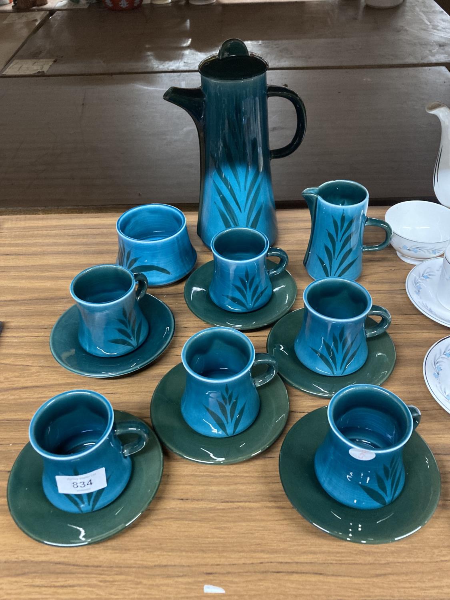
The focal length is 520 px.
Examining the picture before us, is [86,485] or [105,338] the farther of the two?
[105,338]

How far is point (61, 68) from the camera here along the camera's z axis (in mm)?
2098

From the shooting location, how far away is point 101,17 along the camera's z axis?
2549 millimetres

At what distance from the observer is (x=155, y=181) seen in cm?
158

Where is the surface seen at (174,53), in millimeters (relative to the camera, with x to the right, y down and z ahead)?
(-205, -995, 2104)

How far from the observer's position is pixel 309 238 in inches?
33.9

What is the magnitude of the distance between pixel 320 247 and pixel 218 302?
17 cm

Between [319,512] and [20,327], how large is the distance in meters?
0.49

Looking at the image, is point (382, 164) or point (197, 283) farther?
point (382, 164)

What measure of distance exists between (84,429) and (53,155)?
1390 millimetres

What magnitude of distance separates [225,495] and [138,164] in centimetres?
130

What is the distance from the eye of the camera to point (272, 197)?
31.3 inches

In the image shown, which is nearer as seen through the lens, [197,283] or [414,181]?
[197,283]

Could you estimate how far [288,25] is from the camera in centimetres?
231

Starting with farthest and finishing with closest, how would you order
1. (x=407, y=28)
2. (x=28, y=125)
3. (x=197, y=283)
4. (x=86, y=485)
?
(x=407, y=28) > (x=28, y=125) > (x=197, y=283) > (x=86, y=485)

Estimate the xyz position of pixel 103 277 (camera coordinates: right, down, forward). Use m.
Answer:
(-0.16, -0.03, 0.68)

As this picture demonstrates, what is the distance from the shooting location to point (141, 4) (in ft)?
8.65

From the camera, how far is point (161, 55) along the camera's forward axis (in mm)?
2096

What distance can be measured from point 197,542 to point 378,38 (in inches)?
87.6

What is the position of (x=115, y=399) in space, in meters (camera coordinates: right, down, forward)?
(-0.13, 0.12, 0.64)

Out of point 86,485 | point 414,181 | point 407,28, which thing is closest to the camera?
point 86,485

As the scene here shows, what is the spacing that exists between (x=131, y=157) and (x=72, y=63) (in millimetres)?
769

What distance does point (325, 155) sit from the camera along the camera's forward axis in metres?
1.63
